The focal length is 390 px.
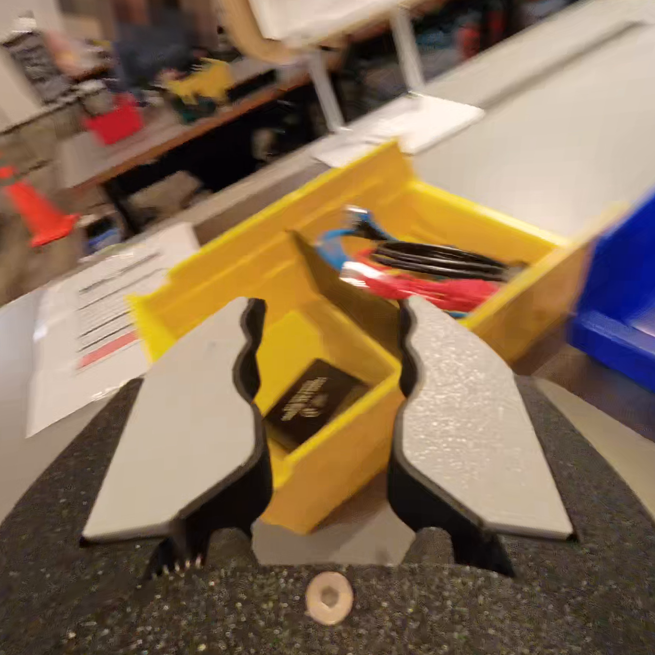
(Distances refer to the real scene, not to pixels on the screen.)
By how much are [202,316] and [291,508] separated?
0.189m

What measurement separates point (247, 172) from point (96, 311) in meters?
2.015

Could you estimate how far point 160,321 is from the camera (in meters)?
0.322

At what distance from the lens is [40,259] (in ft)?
9.434

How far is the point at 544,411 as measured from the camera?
0.268ft

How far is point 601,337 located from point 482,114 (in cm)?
46.4

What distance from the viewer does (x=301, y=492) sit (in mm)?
217

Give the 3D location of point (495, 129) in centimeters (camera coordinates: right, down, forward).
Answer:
(23.0, -27.1, 53.6)

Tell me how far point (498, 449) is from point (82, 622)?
70 mm

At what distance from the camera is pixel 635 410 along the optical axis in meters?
0.248

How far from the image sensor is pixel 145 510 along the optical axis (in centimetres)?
6.4

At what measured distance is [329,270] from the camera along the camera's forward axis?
0.304 metres

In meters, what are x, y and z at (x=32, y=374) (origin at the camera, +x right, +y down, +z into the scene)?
(-0.336, 0.053, 0.451)

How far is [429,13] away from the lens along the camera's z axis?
5.932ft

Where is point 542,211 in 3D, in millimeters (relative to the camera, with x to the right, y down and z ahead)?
(219, -119, 398)

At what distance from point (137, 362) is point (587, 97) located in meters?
0.658

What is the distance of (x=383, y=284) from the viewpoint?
258 mm

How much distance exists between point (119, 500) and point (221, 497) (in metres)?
0.017
